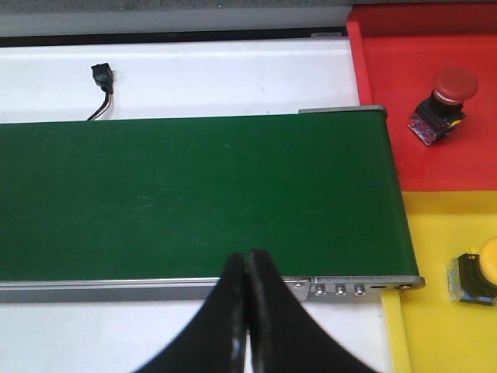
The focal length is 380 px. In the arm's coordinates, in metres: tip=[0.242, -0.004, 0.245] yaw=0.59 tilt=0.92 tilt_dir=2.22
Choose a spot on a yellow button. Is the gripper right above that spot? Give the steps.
Yellow button: at (489, 250)
Where the gripper would land: (275, 355)
Error right in the picture ≈ 0.155 m
Error up in the picture ≈ 0.065 m
Picture right, in the arm's axes = (cos(yaw), sin(yaw)) = (cos(0.59), sin(0.59)) = (0.831, 0.556)
Picture up, in the arm's axes = (-sin(yaw), cos(yaw)) = (-0.556, 0.831)
Move = error right × picture right + error up × picture up = 0.155 × (0.831, 0.556) + 0.065 × (-0.556, 0.831) = (0.093, 0.140) m
Goal = tip + move = (0.242, -0.004) + (0.093, 0.140) = (0.335, 0.136) m
Distance to move = √(0.093² + 0.140²) = 0.168 m
Lined up (within 0.02 m)? 0.168 ≥ 0.02, so no
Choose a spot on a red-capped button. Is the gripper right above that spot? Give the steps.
Red-capped button: at (456, 85)
Where the gripper would land: (275, 355)
Error right in the picture ≈ 0.172 m
Error up in the picture ≈ 0.216 m
Picture right, in the arm's axes = (cos(yaw), sin(yaw)) = (cos(0.59), sin(0.59)) = (0.831, 0.556)
Picture up, in the arm's axes = (-sin(yaw), cos(yaw)) = (-0.556, 0.831)
Move = error right × picture right + error up × picture up = 0.172 × (0.831, 0.556) + 0.216 × (-0.556, 0.831) = (0.023, 0.275) m
Goal = tip + move = (0.242, -0.004) + (0.023, 0.275) = (0.265, 0.271) m
Distance to move = √(0.023² + 0.275²) = 0.276 m
Lined up (within 0.02 m)? 0.276 ≥ 0.02, so no
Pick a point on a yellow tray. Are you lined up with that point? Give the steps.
Yellow tray: at (437, 334)
Where the gripper would land: (275, 355)
Error right in the picture ≈ 0.130 m
Error up in the picture ≈ 0.022 m
Picture right, in the arm's axes = (cos(yaw), sin(yaw)) = (cos(0.59), sin(0.59)) = (0.831, 0.556)
Picture up, in the arm's axes = (-sin(yaw), cos(yaw)) = (-0.556, 0.831)
Move = error right × picture right + error up × picture up = 0.130 × (0.831, 0.556) + 0.022 × (-0.556, 0.831) = (0.096, 0.091) m
Goal = tip + move = (0.242, -0.004) + (0.096, 0.091) = (0.338, 0.087) m
Distance to move = √(0.096² + 0.091²) = 0.132 m
Lined up (within 0.02 m)? 0.132 ≥ 0.02, so no
